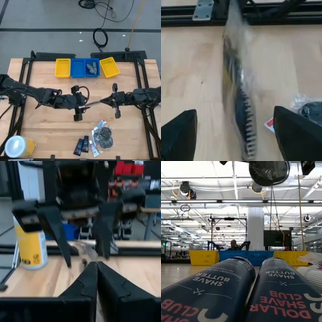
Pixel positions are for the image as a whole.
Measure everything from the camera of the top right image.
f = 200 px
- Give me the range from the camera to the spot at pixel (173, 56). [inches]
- 18.8 in
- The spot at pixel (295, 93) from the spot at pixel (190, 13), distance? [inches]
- 14.3 in
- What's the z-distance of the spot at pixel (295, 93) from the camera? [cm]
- 41.0 cm
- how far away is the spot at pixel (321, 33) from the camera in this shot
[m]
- 0.510 m
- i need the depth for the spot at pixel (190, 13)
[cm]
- 55.6 cm
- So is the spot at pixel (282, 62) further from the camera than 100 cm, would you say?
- no
